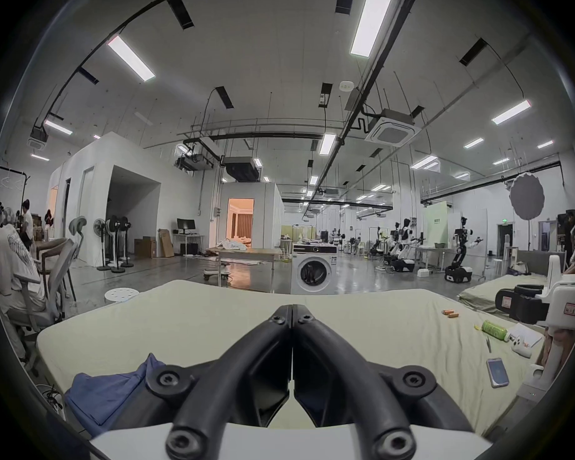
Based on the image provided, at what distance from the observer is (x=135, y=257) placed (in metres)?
3.995

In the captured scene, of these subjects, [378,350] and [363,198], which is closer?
[378,350]

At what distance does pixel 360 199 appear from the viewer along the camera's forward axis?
8.958m

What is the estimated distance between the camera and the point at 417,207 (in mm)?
6304

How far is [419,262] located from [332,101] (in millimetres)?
6503

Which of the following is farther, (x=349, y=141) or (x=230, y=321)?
(x=349, y=141)

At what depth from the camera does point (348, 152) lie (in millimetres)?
8160

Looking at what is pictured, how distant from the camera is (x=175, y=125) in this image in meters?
5.739

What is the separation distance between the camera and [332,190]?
29.646 feet

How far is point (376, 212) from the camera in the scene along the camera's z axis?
869.8 centimetres

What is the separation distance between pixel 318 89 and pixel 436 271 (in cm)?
662.2

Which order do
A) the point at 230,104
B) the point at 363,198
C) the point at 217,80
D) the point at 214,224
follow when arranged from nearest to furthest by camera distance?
the point at 217,80, the point at 230,104, the point at 214,224, the point at 363,198

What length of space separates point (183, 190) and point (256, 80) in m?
4.569

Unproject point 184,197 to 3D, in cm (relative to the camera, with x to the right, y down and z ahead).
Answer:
(-387.2, -120.4, 588.7)

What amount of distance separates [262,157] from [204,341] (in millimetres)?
10064

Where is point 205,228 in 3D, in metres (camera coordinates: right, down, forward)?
(-3.231, -0.060, 6.545)

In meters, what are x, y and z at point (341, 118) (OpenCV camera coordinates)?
(1.998, -4.173, 5.578)

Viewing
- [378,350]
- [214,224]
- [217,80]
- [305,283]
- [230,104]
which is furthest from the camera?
[214,224]

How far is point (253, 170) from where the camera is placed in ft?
21.215

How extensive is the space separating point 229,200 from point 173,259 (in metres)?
3.572

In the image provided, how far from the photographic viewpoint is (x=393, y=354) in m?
0.451

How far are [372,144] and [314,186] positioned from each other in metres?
3.737

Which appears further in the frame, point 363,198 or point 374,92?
point 363,198
